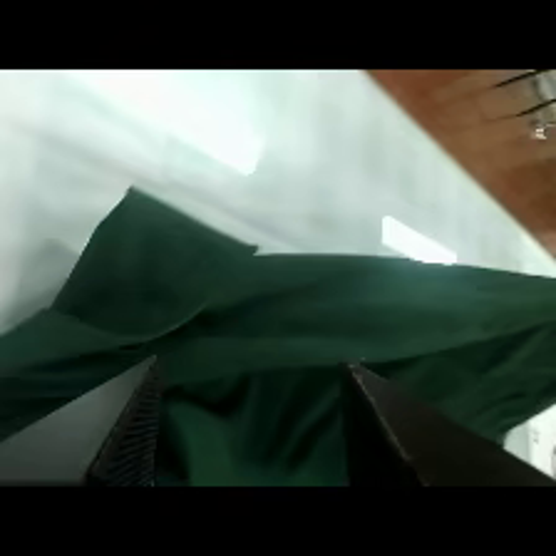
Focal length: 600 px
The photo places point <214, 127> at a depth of 38.3 cm.
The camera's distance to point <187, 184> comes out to 36.2 cm.
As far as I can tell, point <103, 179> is 31.5 cm from the camera.
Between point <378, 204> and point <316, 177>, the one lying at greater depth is point <378, 204>.
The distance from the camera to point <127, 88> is 33.1 cm.
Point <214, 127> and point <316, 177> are 11.4 cm apart.
